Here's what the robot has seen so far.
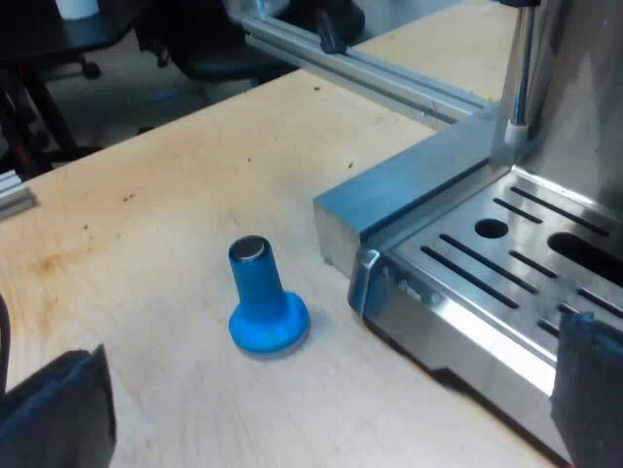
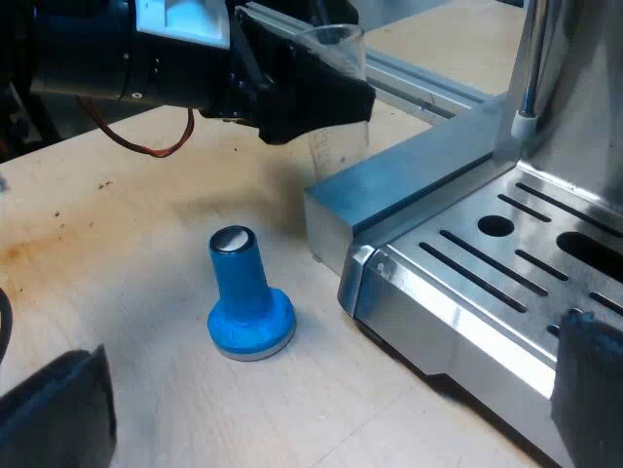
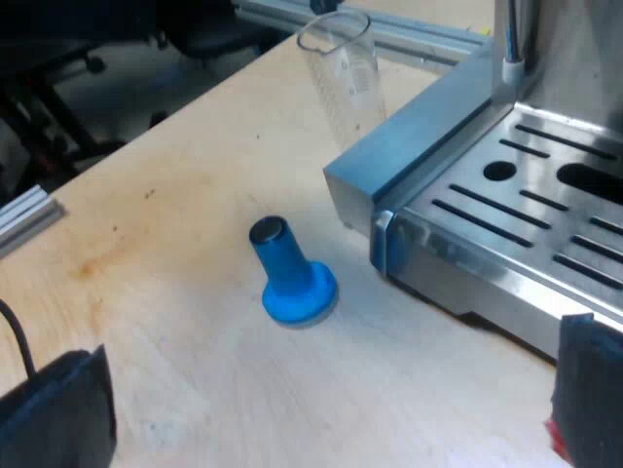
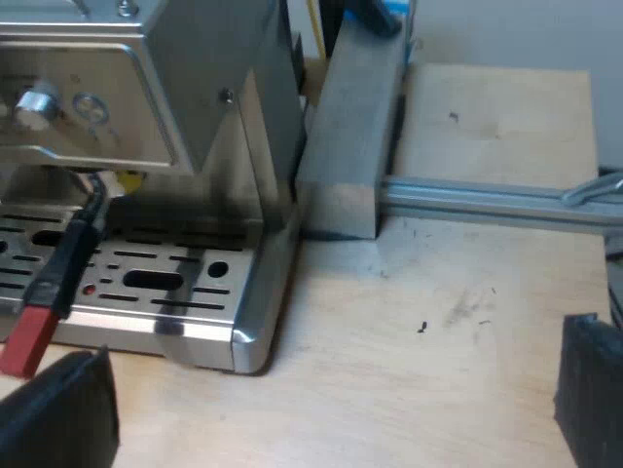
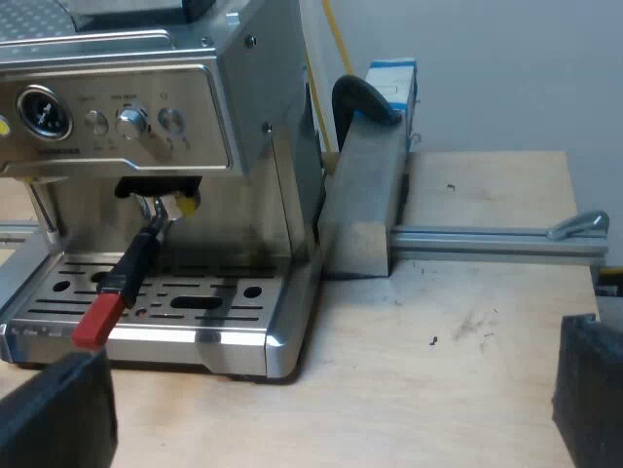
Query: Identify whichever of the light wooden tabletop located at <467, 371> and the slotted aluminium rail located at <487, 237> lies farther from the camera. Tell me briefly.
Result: The slotted aluminium rail, by depth.
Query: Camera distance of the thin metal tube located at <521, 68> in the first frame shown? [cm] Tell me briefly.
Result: That's 34.3 centimetres.
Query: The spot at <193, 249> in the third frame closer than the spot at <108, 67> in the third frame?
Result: Yep
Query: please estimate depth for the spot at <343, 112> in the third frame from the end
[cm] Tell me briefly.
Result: Its depth is about 43.5 centimetres.
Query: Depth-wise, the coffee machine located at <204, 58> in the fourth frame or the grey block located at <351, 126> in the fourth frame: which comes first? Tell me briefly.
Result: The closer one is the coffee machine.
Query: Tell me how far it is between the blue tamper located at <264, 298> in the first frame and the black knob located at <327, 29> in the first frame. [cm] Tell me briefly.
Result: 39.5 centimetres
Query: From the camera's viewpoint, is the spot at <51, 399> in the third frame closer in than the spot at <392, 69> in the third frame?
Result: Yep
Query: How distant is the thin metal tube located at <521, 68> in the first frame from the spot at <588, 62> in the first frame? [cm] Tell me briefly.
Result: roughly 3.7 centimetres
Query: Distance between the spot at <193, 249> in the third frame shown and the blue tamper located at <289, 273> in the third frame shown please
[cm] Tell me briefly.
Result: My estimate is 13.2 centimetres.
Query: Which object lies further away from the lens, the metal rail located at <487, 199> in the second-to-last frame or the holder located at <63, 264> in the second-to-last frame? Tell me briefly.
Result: The metal rail lies farther out.
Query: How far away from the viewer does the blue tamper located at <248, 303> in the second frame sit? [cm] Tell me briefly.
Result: It's roughly 32.3 centimetres from the lens.
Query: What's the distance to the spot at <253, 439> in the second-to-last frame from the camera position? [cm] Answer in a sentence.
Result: The camera is 49.0 centimetres from the spot at <253, 439> in the second-to-last frame.
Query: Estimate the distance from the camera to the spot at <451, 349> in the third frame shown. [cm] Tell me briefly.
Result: Around 34.3 centimetres.
